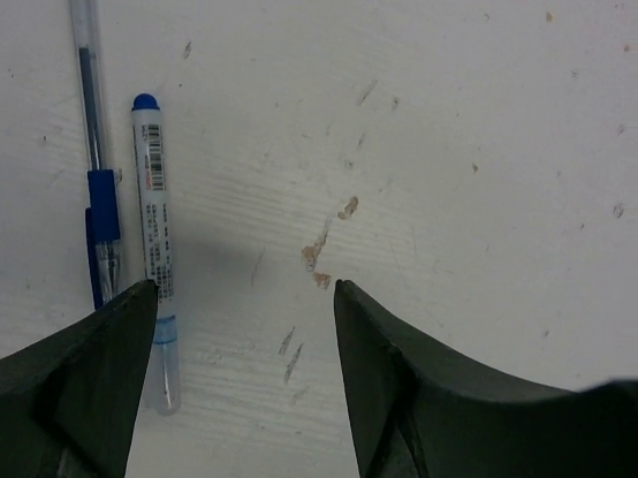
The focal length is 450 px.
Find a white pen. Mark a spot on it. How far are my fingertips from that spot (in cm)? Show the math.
Where the fingertips would meet: at (251, 286), depth ≈ 14.8 cm
White pen: at (162, 372), depth ≈ 19.2 cm
Forward = object depth − fingertip depth = 19.2 − 14.8 = 4.4 cm
Right of the fingertips ≈ -4.1 cm
Down from the fingertips ≈ 4.4 cm
Distance = √(forward² + right² + down²) = √(4.4² + (-4.1)² + 4.4²) = 7.5 cm
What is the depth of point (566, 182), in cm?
24.1
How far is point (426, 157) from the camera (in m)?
0.221
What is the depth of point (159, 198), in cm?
18.3
